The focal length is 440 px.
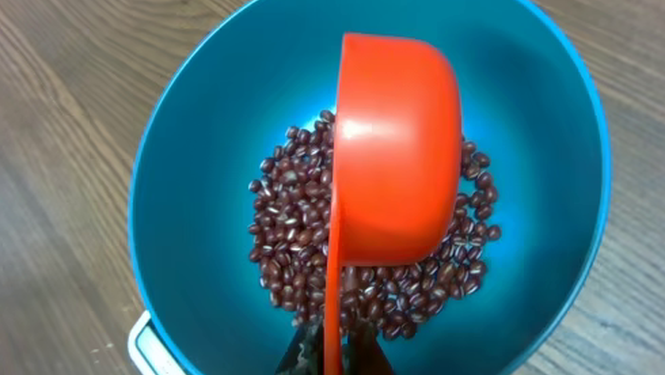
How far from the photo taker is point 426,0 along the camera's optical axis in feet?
0.566

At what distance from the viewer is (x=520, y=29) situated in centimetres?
14.9

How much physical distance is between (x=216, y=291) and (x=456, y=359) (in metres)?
0.098

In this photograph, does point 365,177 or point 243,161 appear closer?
point 365,177

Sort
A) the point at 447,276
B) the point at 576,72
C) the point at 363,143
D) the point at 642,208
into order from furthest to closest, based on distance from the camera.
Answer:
1. the point at 642,208
2. the point at 447,276
3. the point at 576,72
4. the point at 363,143

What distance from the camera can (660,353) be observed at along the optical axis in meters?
0.186

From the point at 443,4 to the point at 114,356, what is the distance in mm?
268

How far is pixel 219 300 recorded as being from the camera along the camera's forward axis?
18.0 centimetres

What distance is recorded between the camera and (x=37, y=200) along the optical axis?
335 millimetres

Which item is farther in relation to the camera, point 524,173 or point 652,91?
point 652,91

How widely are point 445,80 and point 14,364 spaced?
1.100ft

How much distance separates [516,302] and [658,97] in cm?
14.9

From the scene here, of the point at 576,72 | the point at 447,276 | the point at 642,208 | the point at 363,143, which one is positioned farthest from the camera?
the point at 642,208

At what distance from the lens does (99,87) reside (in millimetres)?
354

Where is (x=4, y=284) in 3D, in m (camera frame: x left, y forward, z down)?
(0.233, 0.319, 0.069)

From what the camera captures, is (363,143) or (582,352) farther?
(582,352)

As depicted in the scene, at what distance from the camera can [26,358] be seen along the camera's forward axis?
0.293m

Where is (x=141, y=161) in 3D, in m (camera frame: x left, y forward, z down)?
(0.076, 0.177, -0.011)

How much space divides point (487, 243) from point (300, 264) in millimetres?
82

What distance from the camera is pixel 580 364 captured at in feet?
0.636

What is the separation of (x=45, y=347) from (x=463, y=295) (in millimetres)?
271

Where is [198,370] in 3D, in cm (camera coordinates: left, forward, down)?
(4.2, 13.9, 5.7)

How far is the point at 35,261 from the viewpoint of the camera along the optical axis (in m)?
0.316
